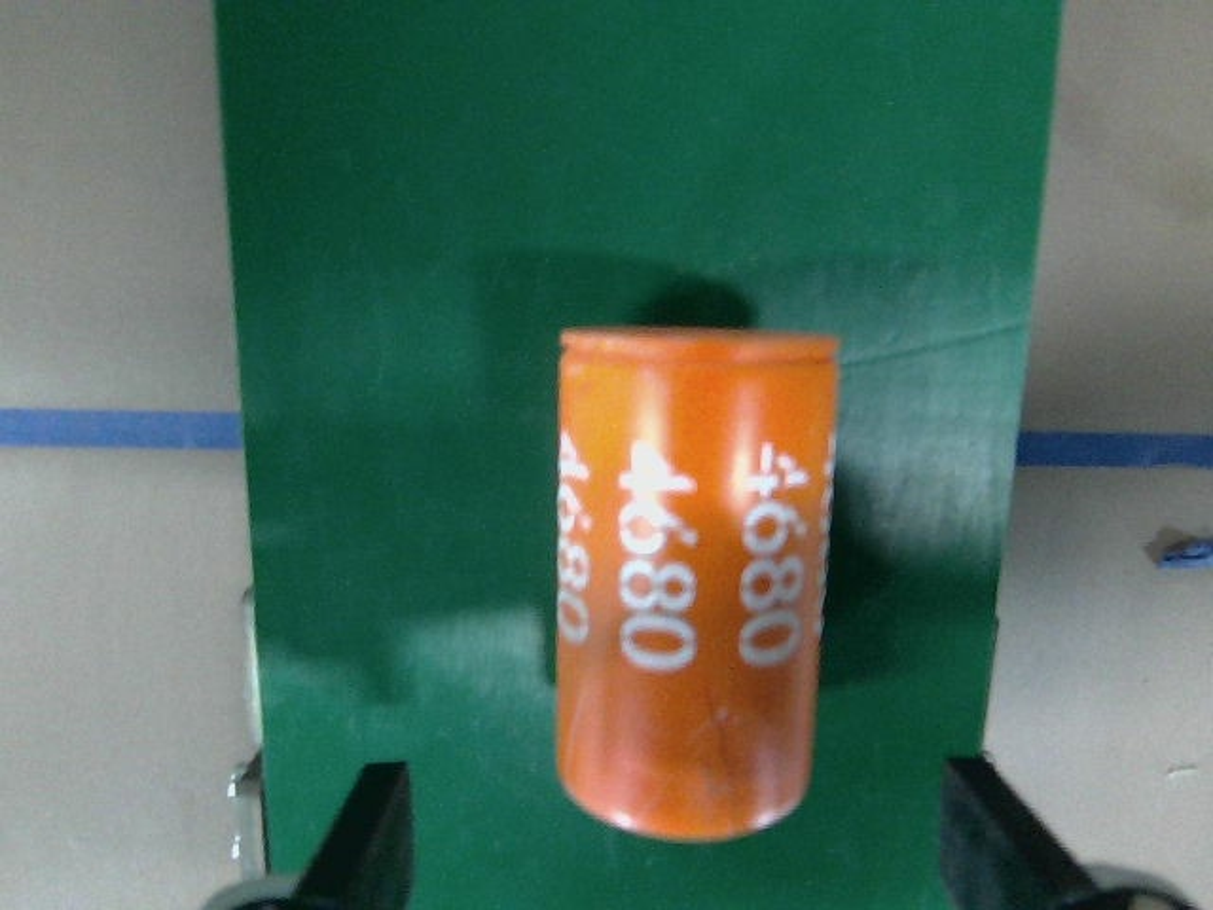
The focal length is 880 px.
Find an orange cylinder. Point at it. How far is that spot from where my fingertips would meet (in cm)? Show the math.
Where the fingertips would meet: at (679, 773), depth ≈ 16.0 cm
Orange cylinder: at (696, 431), depth ≈ 12.9 cm
Forward = object depth − fingertip depth = 12.9 − 16.0 = -3.1 cm
Right of the fingertips ≈ 0.0 cm
Down from the fingertips ≈ -6.2 cm
Total distance = √(forward² + right² + down²) = √((-3.1)² + 0.0² + (-6.2)²) = 6.9 cm
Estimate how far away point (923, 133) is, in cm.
16.0
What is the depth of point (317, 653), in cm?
17.1
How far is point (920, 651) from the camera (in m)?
0.180
